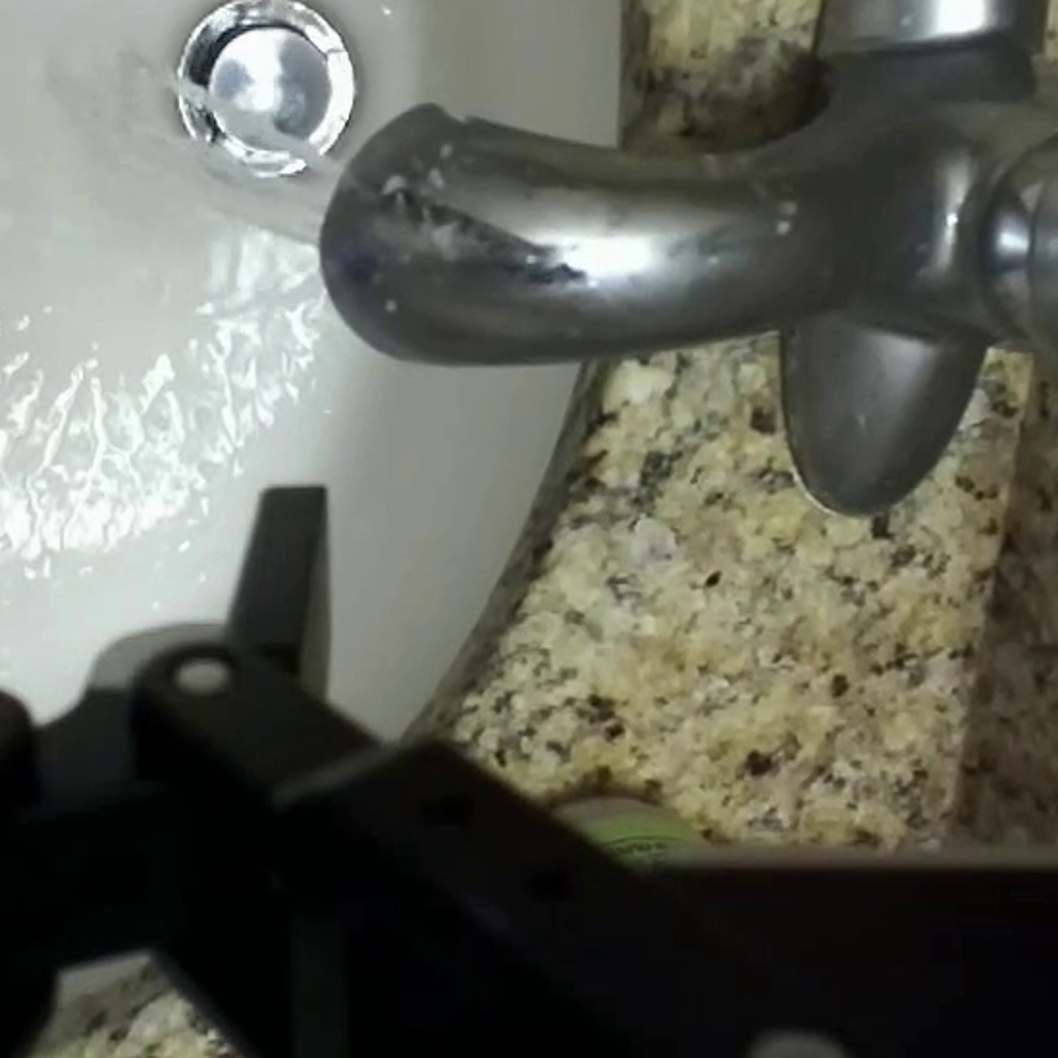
1. Is the round silver drain small enough across to fit a 3 in opening? (Y/N)
Y
2. How much distance separates the camera from the small shiny silver metal tap in inches? Round it.
10 in.
